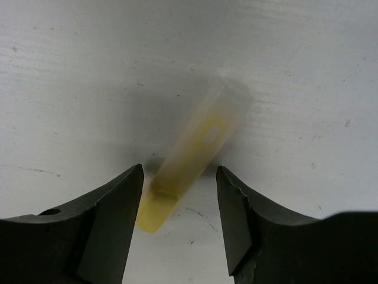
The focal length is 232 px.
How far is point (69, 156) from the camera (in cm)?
15.3
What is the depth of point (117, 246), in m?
0.10
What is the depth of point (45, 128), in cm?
14.3
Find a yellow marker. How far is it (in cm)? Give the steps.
Pixel: (197, 147)
Edges: (175, 143), (206, 167)
Span in the image = √((206 − 175)² + (167 − 143)²) = 39 px
Real span ≈ 2.4 cm
Depth = focal length × real span ÷ span in the image = 232 × 2.4 ÷ 39 = 14.3 cm
